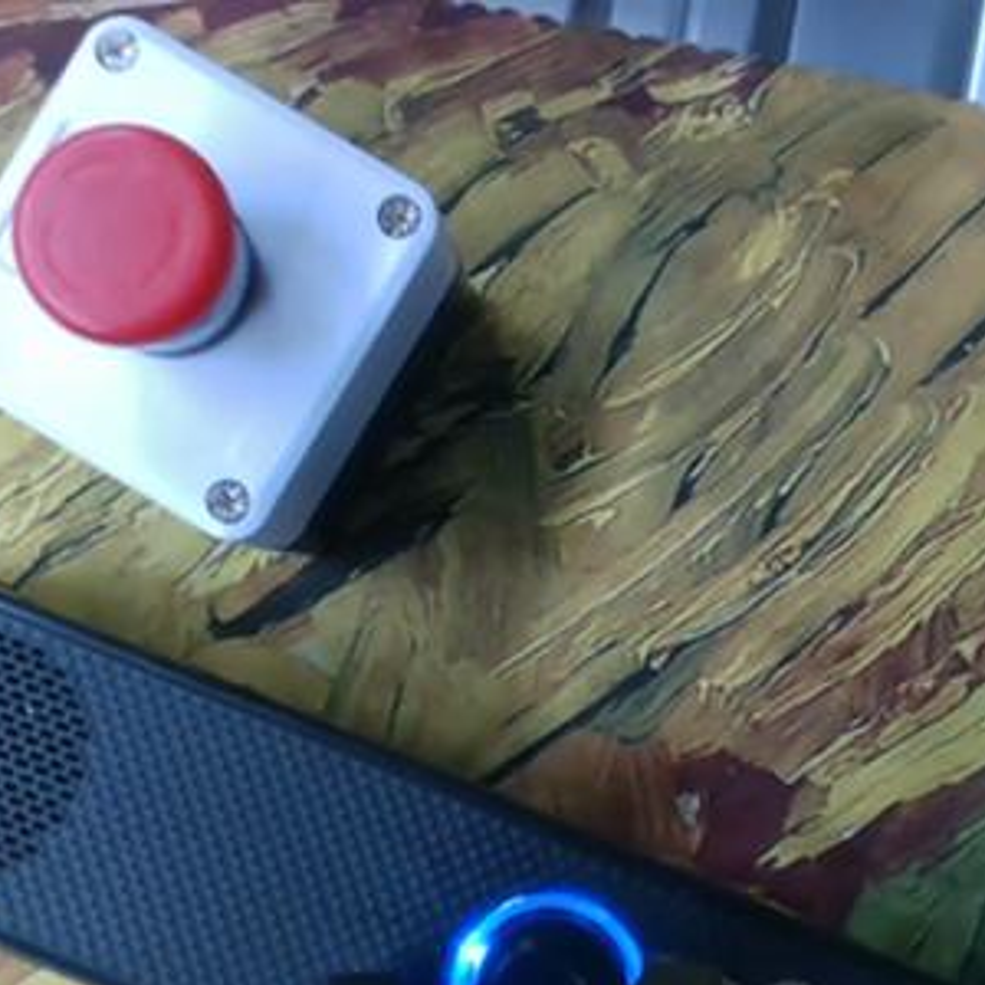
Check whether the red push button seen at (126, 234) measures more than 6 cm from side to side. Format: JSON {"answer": false}
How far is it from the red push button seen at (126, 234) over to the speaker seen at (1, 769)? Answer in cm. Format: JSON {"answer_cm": 10.4}
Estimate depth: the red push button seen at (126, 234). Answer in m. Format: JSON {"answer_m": 0.228}
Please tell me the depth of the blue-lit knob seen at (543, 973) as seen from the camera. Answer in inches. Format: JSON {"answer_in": 10.1}
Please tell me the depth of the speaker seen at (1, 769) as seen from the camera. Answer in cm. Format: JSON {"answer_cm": 27.1}
